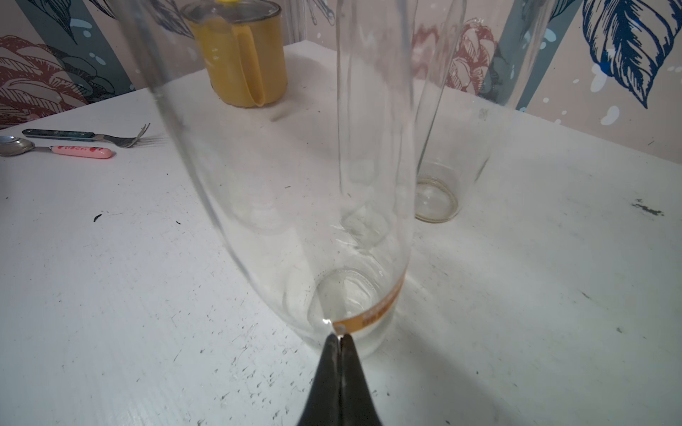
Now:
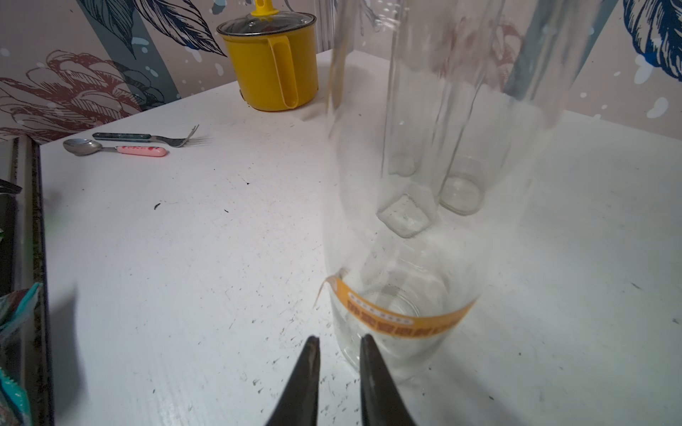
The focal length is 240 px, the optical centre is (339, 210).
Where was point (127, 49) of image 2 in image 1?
[65, 32]
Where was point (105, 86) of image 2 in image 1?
[39, 74]
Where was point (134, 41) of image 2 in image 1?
[73, 23]
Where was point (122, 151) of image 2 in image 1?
[57, 151]
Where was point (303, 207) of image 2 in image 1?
[264, 217]
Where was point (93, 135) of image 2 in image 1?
[23, 132]
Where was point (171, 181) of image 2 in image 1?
[116, 188]
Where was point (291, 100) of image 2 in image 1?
[258, 97]
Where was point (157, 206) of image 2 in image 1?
[97, 217]
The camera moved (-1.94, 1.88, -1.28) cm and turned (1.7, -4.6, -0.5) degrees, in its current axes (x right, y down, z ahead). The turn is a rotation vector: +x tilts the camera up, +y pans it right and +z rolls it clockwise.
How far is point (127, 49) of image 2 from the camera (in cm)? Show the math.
Match in image 1: (65, 32)
Lens distortion: small, but non-square pixels can throw off triangulation
Estimated depth ≈ 48.8 cm
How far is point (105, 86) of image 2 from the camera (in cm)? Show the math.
Match in image 1: (39, 74)
Lens distortion: small, but non-square pixels can throw off triangulation
Estimated depth ≈ 49.0 cm
